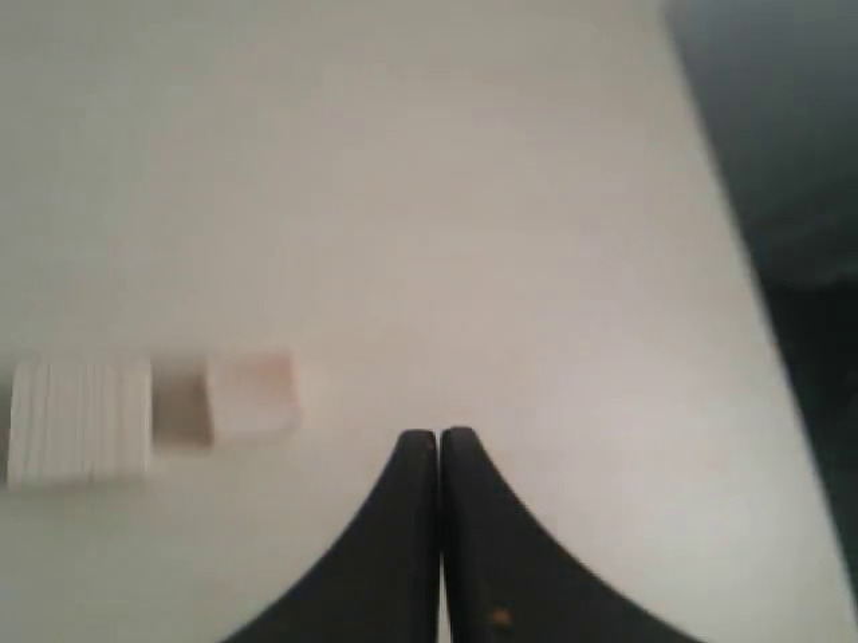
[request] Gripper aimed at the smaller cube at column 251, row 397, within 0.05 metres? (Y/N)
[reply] N
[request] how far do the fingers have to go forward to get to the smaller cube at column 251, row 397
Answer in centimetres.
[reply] 15.7 centimetres
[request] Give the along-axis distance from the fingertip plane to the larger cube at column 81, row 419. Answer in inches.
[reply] 5.4 inches
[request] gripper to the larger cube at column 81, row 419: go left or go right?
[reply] left
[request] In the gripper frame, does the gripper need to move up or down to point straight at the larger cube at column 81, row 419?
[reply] down
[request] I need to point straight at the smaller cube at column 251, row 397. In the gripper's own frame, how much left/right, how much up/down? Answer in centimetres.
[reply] 7.7 centimetres to the left / 7.0 centimetres down
